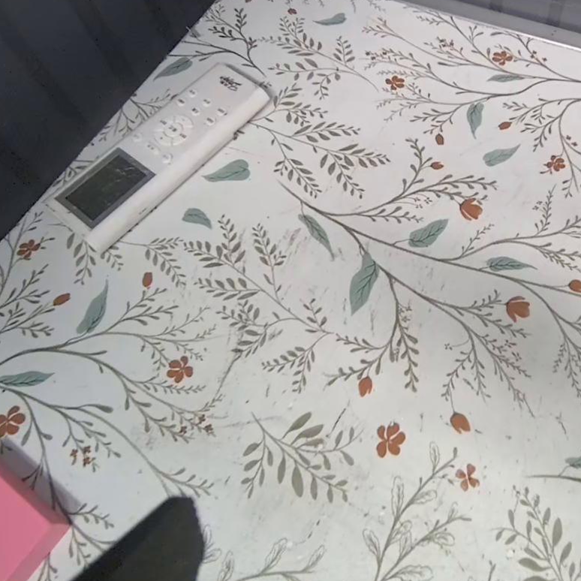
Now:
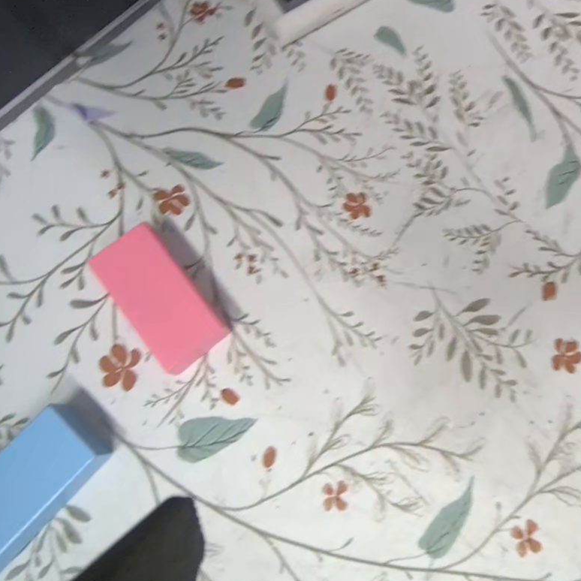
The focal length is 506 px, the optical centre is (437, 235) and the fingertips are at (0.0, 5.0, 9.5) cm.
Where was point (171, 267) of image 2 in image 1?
[4, 485]
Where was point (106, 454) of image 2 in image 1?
out of view
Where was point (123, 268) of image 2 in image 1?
out of view
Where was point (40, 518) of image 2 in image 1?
out of view
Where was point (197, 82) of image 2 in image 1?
[27, 310]
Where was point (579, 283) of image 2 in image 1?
[391, 369]
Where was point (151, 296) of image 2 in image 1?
out of view
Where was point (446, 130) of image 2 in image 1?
[254, 277]
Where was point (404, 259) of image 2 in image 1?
[228, 403]
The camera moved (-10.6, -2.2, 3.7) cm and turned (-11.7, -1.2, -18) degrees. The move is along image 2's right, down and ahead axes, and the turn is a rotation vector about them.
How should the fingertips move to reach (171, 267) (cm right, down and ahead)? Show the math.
Same point in image 1: (4, 485)
Lens distortion: small
Corrected for the turn = (4, 485) rotated by (11.7, 1.2, 18) degrees = (5, 235)
Shift in x = 5 - 171 = -166 px
Pixels from centre = 5 - 437 = -432 px
Depth = (focal length · move right - pixels from centre · move ahead) / shift = (506 · (-10.6) - (-432) · 3.7) / (-166) = (-5363.6 - (-1598.4)) / (-166) = -3765.2 / (-166) = 22.7 cm
Right of the camera = (x - centre x) · depth / focal length = (171 - 437) · 22.7 / 506 = -11.9 cm
Down from the camera = (y - centre y) · depth / focal length = (267 - 235) · 22.7 / 506 = 1.4 cm
Offset = (right, down, depth) - fingertips = (-11.9, 1.4, 22.7) - (0.0, 5.0, 9.5) = (-11.9, -3.6, 13.2) cm
Would closing now pinch that exact spot? no
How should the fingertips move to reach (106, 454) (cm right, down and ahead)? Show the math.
Same point in image 1: out of view, so can't triangulate
Depth by eye ≈ 21.1 cm
Right of the camera ≈ -13.8 cm
Down from the camera ≈ 8.6 cm
Offset = (right, down, depth) - fingertips = (-13.8, 8.6, 21.1) - (0.0, 5.0, 9.5) = (-13.8, 3.6, 11.6) cm
Would closing now pinch that exact spot? no
